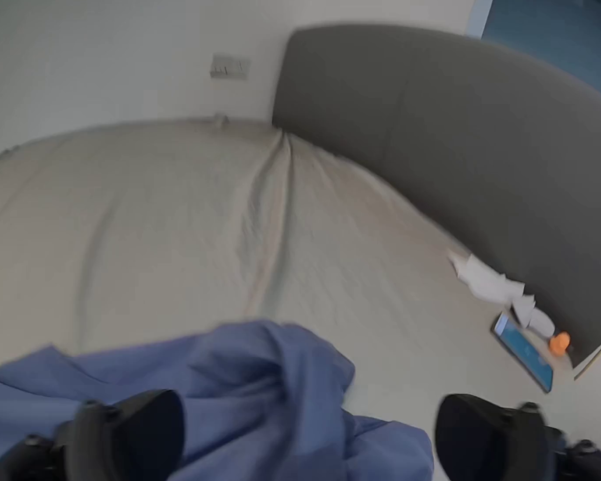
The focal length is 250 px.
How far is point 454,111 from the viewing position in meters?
0.477

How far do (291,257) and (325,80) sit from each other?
0.799m

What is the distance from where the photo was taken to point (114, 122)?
79.9 centimetres

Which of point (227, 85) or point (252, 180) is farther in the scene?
point (227, 85)

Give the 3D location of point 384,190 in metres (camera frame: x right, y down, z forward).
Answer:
(0.236, -0.145, 0.674)

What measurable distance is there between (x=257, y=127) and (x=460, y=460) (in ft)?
3.755

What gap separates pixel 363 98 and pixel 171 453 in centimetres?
86.3

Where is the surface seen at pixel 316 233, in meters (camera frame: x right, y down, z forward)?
(0.026, -0.011, 0.404)

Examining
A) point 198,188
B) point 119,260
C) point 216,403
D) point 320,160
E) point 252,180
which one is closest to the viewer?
point 216,403

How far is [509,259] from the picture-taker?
42.4cm

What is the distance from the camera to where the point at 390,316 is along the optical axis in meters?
0.289

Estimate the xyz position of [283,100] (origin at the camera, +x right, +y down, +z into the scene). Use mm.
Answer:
(-86, -662, 1073)

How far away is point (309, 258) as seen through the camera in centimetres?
34.6

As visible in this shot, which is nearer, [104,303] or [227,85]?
[104,303]

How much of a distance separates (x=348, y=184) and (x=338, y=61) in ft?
1.651

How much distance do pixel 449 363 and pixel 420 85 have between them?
64.5cm

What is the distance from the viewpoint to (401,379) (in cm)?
21.6

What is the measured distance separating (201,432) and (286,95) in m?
1.221

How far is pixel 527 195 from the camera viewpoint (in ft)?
1.225

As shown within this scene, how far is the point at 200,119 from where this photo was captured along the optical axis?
100.0 centimetres

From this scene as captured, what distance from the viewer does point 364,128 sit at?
2.380ft

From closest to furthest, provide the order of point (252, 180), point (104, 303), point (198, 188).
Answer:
point (104, 303), point (198, 188), point (252, 180)

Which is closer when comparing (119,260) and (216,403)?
(216,403)
